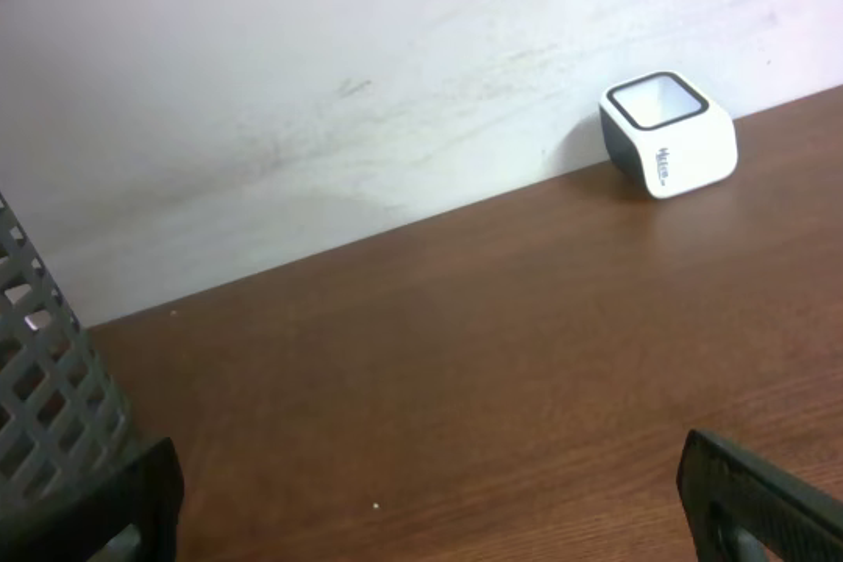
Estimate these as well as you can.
Input: whats the distance to the grey slotted basket @ (32, 423) from the gripper fingers
Output: around 323 mm
